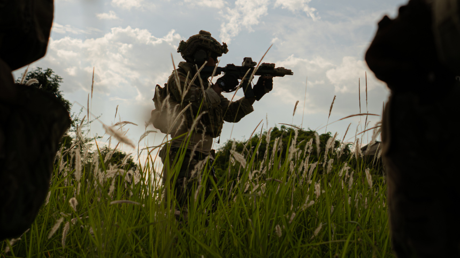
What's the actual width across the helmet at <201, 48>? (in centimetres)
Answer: Looks like 25.9 cm.
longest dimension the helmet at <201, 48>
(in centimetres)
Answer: I'd put the helmet at <201, 48> at 39.1 cm.
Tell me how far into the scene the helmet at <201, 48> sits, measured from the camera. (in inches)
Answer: The helmet at <201, 48> sits about 111.1 in away.
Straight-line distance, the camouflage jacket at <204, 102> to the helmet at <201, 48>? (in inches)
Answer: Looks like 24.0 in.
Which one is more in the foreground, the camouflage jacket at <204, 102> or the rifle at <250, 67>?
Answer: Should be the camouflage jacket.
